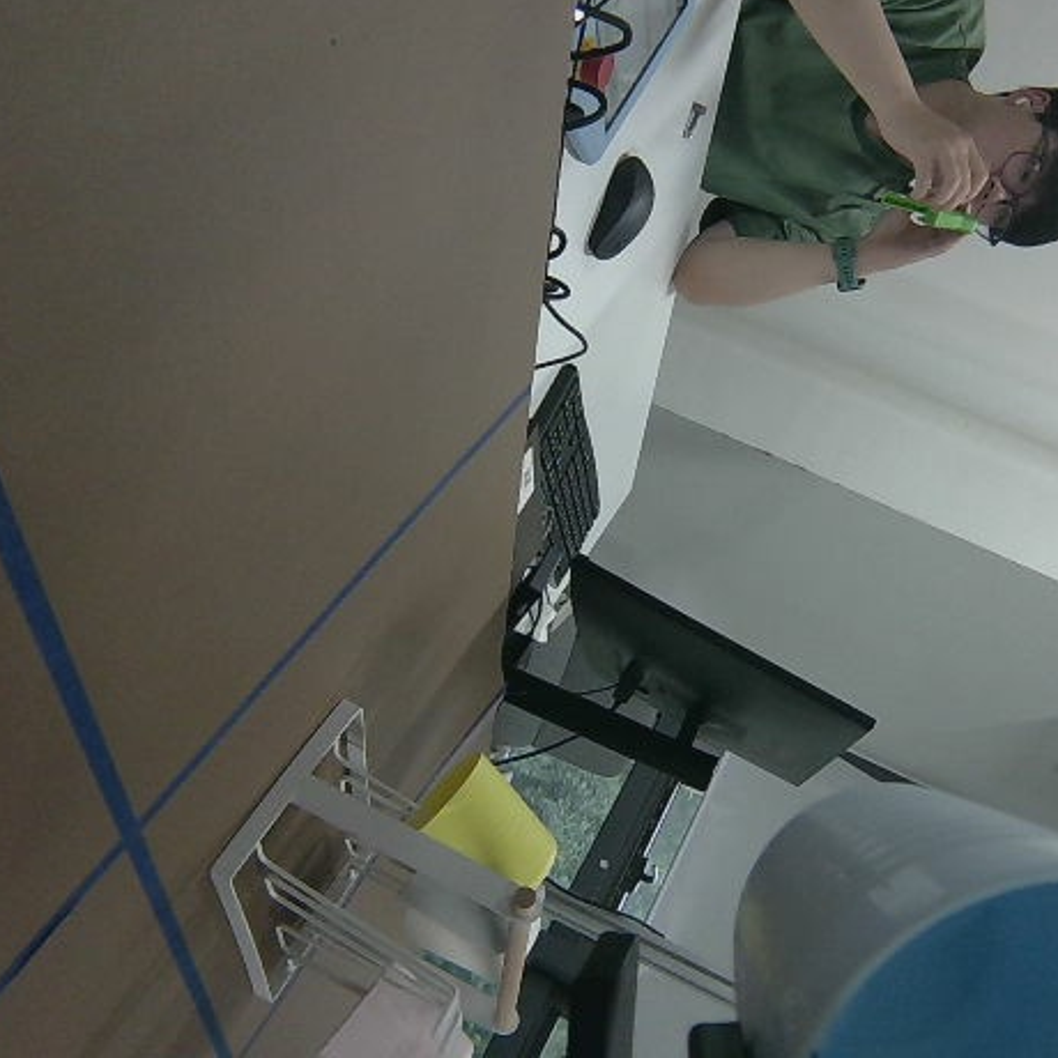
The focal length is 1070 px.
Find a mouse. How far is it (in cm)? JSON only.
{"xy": [624, 208], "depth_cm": 107.1}
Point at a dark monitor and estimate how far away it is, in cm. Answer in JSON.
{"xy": [744, 707], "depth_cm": 109.8}
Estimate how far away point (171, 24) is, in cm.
32.3
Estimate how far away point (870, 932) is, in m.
0.187
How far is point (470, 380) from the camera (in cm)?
66.9
